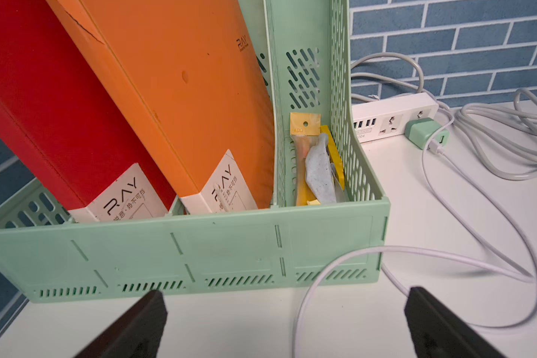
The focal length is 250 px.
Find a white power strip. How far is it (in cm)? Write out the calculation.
Pixel: (382, 117)
Edge pixels: (392, 97), (399, 134)
Size in pixels = sqrt((399 - 392)**2 + (134 - 97)**2) = 38 px
True size ~ 5.8 cm
Depth = focal length * true size / size in pixels = 250 * 5.8 / 38 = 38.2 cm
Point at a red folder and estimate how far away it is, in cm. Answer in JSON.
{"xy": [8, 57], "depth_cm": 15.8}
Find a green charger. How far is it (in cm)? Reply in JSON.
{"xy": [419, 129], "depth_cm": 37.5}
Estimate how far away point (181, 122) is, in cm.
18.3
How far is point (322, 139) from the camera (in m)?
0.322
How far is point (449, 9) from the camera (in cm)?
42.4
